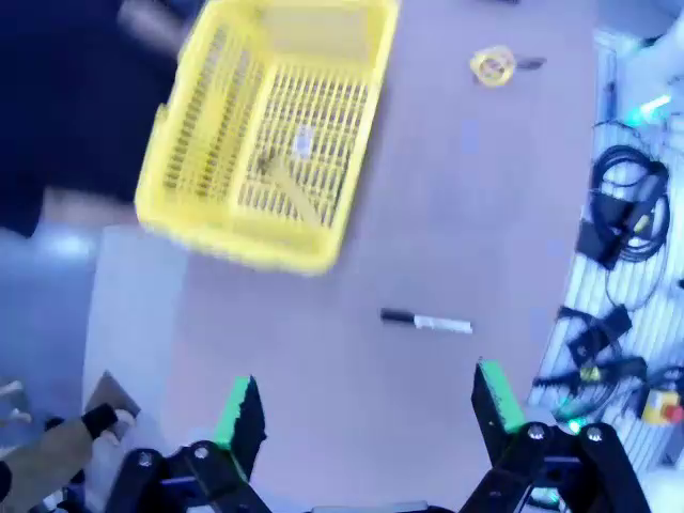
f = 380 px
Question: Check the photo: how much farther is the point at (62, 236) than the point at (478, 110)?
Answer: by 114.7 cm

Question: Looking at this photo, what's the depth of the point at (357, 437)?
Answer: That's 59.1 cm.

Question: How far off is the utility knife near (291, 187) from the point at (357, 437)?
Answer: The distance is about 41.2 cm.

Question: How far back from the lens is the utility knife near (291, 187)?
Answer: The depth is 57.6 cm.

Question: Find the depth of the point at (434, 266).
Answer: Looks like 56.6 cm.

